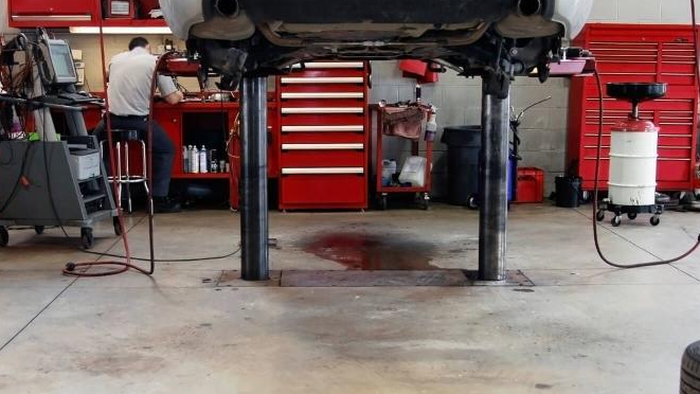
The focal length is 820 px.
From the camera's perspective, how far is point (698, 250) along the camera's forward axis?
197 inches

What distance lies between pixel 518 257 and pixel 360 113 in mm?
2375

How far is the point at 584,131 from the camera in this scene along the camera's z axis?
7.19 m

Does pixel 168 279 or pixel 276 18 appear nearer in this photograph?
pixel 276 18

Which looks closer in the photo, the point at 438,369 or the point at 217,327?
the point at 438,369

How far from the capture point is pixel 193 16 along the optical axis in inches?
91.2

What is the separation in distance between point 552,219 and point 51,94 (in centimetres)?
373

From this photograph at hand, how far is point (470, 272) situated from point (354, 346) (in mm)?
1374

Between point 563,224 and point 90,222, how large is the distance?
11.1ft

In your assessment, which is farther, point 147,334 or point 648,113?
point 648,113

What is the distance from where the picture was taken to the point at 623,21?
298 inches

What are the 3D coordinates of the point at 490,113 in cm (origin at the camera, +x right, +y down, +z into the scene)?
(67, -40, 388)

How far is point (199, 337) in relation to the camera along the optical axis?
10.2 ft

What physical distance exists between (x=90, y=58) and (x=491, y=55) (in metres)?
5.30

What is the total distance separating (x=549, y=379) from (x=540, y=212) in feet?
14.1

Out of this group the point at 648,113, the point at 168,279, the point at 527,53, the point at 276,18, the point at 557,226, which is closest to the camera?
the point at 276,18

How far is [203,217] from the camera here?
6476 mm

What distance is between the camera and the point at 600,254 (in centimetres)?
446

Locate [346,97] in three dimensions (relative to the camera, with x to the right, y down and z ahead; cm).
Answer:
(-3, -80, 666)

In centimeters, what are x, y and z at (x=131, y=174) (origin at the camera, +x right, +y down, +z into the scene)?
(-181, -19, 685)

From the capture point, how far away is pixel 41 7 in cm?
709

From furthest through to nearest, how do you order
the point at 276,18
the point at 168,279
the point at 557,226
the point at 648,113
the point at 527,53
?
the point at 648,113, the point at 557,226, the point at 168,279, the point at 527,53, the point at 276,18

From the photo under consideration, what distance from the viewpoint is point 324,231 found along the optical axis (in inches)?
227
